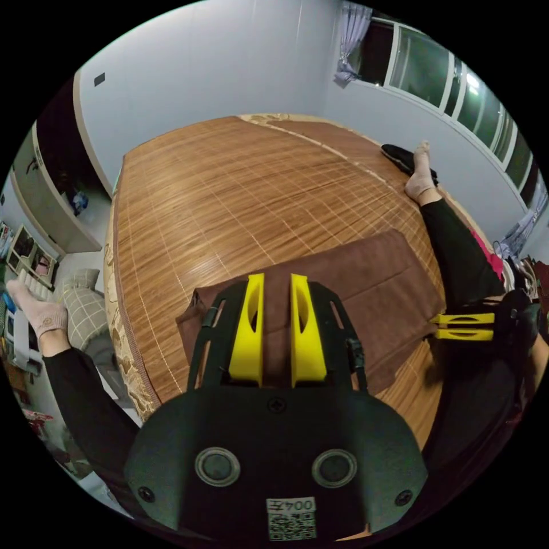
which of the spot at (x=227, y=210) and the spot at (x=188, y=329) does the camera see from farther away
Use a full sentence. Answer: As for the spot at (x=227, y=210) and the spot at (x=188, y=329), the farther away is the spot at (x=227, y=210).
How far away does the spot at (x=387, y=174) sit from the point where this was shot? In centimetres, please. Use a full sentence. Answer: From the lens, the spot at (x=387, y=174) is about 52.2 cm away.
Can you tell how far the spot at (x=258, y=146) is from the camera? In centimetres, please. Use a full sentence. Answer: The spot at (x=258, y=146) lies at roughly 50.7 cm from the camera.
